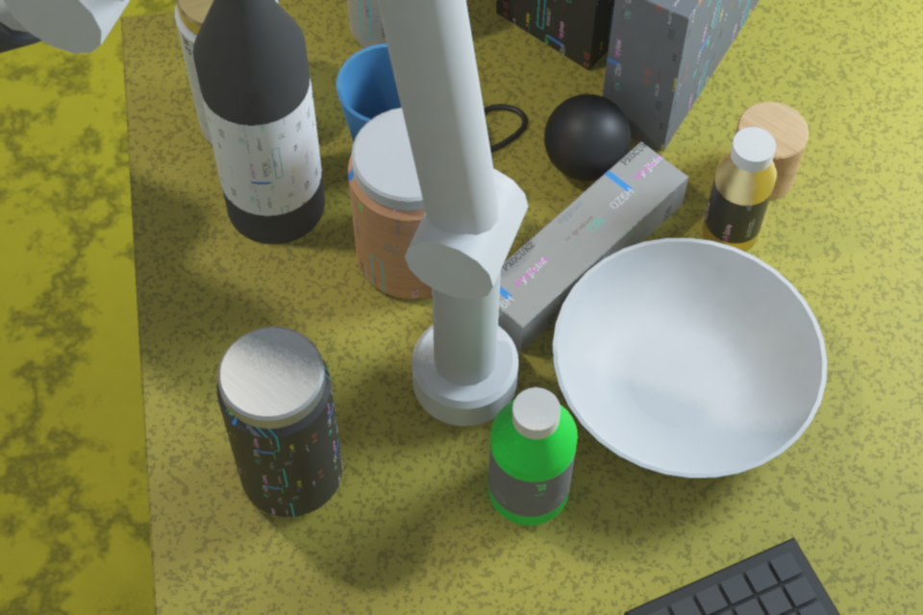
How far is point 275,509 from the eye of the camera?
1076 millimetres

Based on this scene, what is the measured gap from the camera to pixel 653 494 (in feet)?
3.611

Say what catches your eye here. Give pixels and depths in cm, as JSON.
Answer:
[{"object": "jar", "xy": [281, 421], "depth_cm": 96.5}, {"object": "bottle", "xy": [741, 190], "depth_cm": 113.2}]

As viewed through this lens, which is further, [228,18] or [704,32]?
[704,32]

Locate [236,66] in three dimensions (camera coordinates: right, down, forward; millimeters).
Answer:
(-148, -158, 1032)

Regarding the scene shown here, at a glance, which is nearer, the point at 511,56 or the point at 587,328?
the point at 587,328

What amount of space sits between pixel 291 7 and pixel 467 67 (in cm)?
52.9

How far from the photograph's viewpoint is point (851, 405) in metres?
1.137

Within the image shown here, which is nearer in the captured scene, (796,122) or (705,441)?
(705,441)

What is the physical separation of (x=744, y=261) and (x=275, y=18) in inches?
15.11

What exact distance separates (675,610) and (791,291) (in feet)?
0.825

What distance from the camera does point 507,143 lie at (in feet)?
4.098

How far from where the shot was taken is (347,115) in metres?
1.171

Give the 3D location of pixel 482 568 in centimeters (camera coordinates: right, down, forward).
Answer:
(1.4, 17.8, 107.2)

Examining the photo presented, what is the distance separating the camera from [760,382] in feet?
3.735

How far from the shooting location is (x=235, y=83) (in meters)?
1.040

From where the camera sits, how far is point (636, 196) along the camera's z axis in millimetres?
1181

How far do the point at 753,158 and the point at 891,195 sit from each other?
17.8 cm
